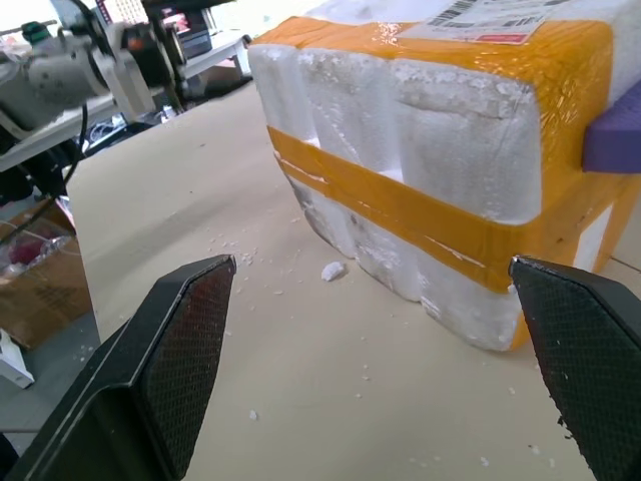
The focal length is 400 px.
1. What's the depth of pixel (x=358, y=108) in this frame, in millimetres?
It's roughly 218 mm from the lens.
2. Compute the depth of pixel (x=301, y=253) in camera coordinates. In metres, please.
0.407 m from the camera.
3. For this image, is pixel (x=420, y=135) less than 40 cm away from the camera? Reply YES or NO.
YES
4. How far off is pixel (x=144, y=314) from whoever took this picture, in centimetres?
Approximately 6.9 cm.
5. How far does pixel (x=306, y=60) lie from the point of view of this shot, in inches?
That's 9.1 in.
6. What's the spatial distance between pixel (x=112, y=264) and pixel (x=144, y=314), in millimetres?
About 471 mm.
